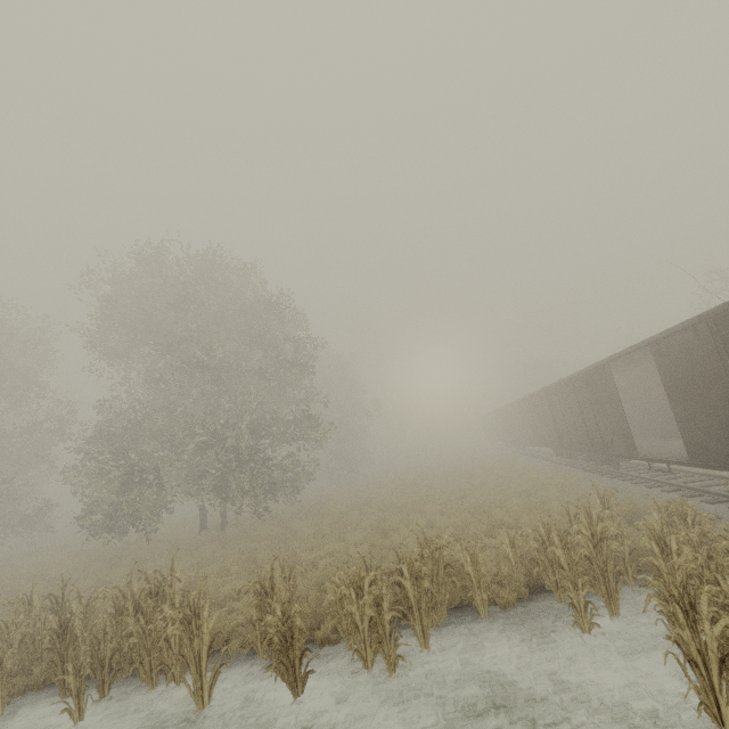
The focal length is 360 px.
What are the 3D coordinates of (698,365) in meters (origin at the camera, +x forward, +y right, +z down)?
(8.93, 8.19, 0.01)

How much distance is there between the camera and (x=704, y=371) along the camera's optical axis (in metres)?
8.80

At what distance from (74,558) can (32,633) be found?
15575 millimetres

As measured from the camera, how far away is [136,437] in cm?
1992

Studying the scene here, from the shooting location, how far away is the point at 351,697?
238 inches

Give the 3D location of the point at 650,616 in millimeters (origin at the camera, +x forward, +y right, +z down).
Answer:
(6785, 5333, 4697)

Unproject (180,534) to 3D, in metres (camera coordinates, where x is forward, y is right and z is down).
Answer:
(23.00, -11.61, 10.75)

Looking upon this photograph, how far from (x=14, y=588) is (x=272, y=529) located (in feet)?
33.8

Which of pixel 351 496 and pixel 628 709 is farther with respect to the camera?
pixel 351 496

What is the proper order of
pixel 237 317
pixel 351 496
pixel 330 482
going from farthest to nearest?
pixel 330 482 > pixel 351 496 > pixel 237 317

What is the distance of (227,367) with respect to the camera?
2034 cm

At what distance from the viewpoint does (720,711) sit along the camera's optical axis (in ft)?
14.0

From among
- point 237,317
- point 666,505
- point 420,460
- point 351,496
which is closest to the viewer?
point 666,505

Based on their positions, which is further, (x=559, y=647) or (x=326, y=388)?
(x=326, y=388)

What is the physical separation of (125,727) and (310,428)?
16041 mm

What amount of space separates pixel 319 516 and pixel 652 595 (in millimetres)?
16569

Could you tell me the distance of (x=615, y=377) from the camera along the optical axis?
65.2 ft

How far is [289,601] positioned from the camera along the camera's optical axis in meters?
7.41

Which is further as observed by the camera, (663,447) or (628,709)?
(663,447)

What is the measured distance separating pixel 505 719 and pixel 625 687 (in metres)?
1.86

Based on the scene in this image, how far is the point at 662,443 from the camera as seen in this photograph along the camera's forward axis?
48.6ft

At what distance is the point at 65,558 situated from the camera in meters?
20.8
